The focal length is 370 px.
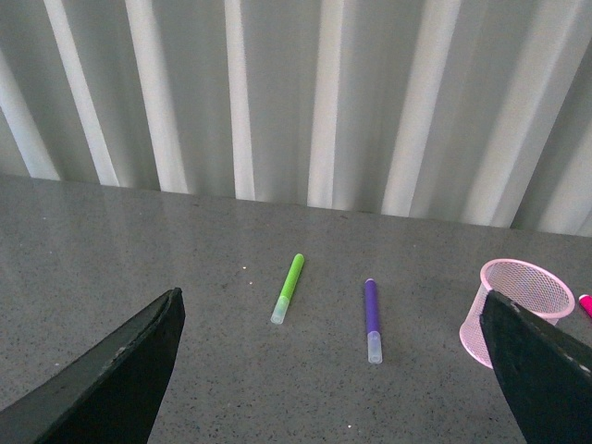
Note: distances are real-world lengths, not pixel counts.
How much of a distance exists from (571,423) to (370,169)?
64.2cm

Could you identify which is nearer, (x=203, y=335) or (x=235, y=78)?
(x=203, y=335)

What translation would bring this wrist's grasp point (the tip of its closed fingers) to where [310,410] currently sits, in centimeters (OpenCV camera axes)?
(0.5, 15.8, 25.9)

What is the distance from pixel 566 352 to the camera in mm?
73

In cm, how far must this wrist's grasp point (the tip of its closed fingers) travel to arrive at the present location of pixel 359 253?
49.9

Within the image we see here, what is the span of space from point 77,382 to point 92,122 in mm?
725

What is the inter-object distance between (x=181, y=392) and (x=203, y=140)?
0.48 metres

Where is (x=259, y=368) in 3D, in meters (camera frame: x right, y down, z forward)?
(-0.040, 0.153, 0.400)

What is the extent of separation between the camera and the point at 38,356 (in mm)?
401

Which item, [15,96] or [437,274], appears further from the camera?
[15,96]

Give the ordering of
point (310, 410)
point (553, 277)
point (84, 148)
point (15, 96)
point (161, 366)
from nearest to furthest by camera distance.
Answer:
point (161, 366) < point (310, 410) < point (553, 277) < point (15, 96) < point (84, 148)

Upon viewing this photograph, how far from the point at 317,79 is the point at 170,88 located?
251 millimetres

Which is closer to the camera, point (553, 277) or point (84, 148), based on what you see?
point (553, 277)

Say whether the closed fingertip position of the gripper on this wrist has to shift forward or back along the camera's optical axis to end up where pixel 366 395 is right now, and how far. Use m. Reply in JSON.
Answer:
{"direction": "forward", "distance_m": 0.276}

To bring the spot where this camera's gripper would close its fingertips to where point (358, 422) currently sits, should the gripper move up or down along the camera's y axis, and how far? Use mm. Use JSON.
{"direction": "down", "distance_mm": 166}

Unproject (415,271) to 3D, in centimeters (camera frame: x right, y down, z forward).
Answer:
(18.1, 6.7, 55.8)

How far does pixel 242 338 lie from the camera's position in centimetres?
43.5

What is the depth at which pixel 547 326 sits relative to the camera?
0.08 metres

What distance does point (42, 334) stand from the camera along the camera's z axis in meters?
0.43

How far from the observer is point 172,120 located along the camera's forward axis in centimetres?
65.7

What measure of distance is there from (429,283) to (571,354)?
488mm

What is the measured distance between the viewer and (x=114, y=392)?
0.07 metres

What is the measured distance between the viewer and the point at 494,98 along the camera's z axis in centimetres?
59.4

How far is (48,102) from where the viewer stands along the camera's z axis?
2.287 feet

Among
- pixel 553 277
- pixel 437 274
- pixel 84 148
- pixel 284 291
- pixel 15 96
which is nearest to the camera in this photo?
pixel 553 277

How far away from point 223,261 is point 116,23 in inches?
17.16

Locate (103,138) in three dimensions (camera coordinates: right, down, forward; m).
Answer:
(-0.360, -0.166, 0.683)
